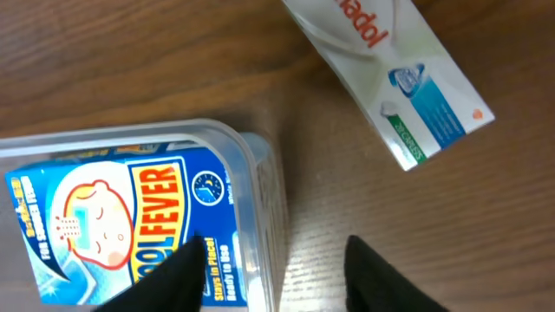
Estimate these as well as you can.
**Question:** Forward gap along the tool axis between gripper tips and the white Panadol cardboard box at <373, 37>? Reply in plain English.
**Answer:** Still 0.085 metres.

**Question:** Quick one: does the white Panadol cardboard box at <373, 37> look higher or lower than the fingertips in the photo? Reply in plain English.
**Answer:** In the photo, the white Panadol cardboard box at <373, 37> appears higher than the fingertips.

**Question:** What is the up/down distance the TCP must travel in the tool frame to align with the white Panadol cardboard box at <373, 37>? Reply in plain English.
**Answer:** 0.066 metres up in the tool frame.

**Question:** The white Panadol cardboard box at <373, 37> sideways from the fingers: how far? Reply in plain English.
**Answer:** Around 0.050 metres right.

